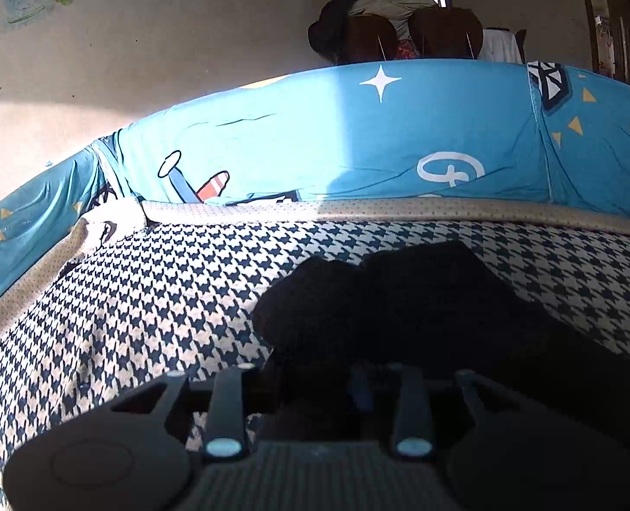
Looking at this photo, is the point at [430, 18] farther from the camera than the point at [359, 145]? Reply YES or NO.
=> YES.
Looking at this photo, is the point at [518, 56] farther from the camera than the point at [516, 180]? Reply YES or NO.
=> YES.
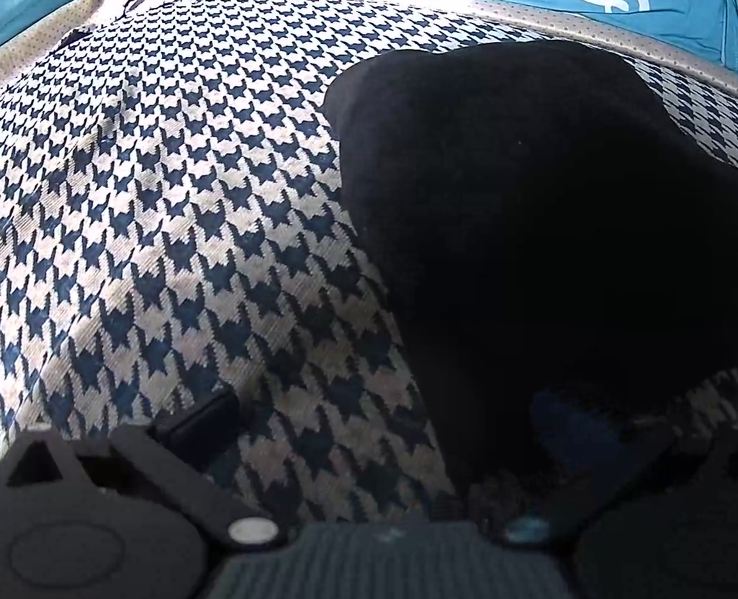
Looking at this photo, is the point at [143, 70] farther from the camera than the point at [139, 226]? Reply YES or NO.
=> YES.
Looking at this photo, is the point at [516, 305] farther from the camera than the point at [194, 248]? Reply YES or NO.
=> NO.
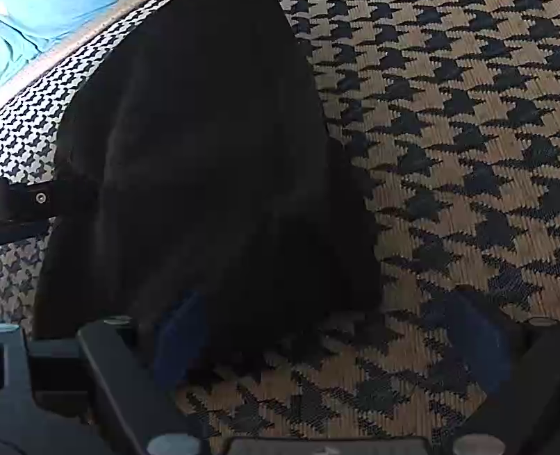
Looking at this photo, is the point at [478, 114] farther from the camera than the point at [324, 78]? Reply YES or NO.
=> NO.
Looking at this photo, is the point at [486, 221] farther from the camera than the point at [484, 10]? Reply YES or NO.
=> NO.
